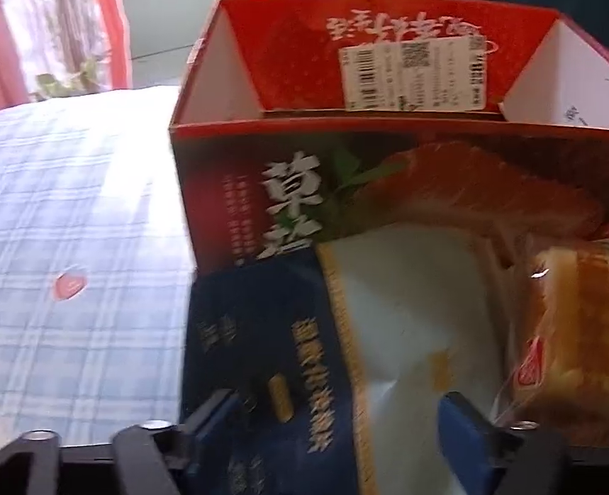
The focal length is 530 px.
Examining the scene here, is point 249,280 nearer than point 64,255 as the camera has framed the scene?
Yes

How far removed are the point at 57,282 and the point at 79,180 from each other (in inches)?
4.99

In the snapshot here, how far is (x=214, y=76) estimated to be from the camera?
0.343m

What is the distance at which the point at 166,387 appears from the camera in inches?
11.36

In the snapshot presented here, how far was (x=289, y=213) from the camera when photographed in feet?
0.915

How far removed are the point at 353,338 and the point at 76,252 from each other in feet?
0.830

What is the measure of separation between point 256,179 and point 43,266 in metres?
0.204

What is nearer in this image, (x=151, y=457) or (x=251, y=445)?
(x=151, y=457)

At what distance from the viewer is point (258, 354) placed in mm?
217

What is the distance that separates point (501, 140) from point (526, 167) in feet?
0.077

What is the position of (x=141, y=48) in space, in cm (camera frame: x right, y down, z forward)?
(-66.3, -80.3, 196.6)

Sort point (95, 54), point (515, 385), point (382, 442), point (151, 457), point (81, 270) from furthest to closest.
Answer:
point (95, 54) → point (81, 270) → point (515, 385) → point (382, 442) → point (151, 457)

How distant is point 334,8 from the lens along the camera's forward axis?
0.414m

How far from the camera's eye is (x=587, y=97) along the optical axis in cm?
35.7

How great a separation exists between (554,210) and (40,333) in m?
0.330

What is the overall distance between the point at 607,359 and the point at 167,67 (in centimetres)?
196.0

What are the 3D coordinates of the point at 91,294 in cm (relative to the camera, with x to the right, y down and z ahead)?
(-14.7, 3.1, 34.2)

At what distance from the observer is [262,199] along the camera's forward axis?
0.273 metres

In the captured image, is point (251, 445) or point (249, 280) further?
point (249, 280)

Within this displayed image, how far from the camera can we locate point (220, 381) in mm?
215

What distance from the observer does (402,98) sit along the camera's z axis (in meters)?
0.466

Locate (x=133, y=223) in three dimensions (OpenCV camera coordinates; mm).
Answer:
(-133, -20, 397)

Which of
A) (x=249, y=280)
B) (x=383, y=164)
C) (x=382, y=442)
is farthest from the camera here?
(x=383, y=164)
